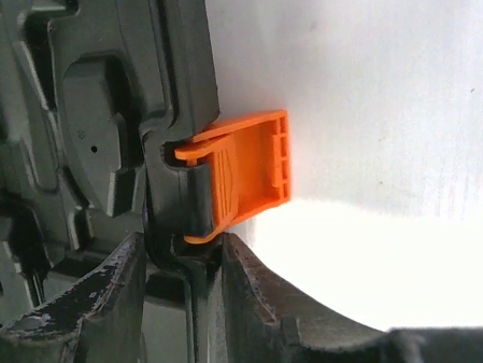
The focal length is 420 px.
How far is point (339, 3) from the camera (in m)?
0.140
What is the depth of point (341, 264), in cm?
17.1
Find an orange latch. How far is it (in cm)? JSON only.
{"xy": [249, 165], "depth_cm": 15.1}
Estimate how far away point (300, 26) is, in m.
0.147
